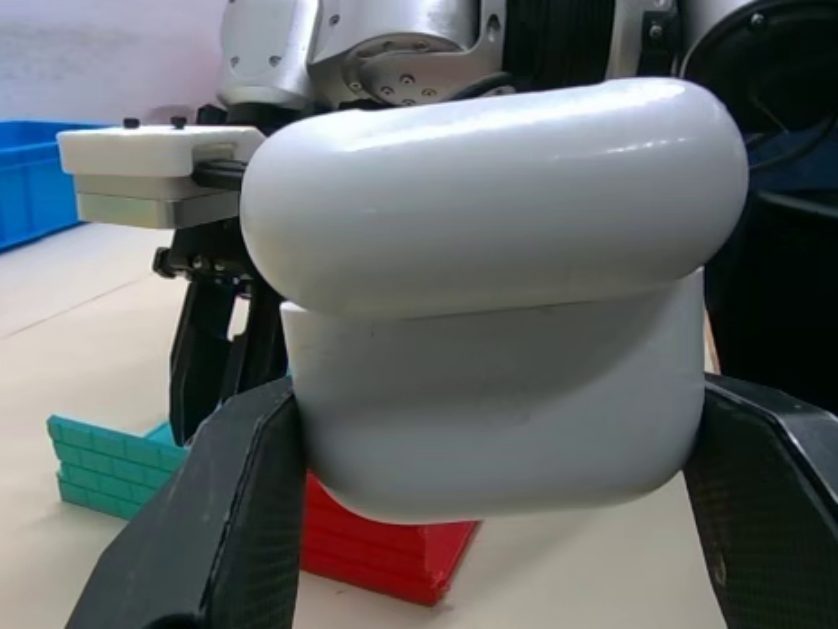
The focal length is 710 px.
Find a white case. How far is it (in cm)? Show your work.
Position in the image: (498, 292)
Edges: (285, 331), (702, 281)
Span in pixels = √((702 - 285)² + (331 - 281)²) = 420 px
Actual span ≈ 4.9 cm
Distance from the camera = focal length × actual span / span in pixels = 710 × 4.9 / 420 = 8.3 cm
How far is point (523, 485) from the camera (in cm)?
8.7
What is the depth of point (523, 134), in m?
0.071
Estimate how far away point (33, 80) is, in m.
0.852
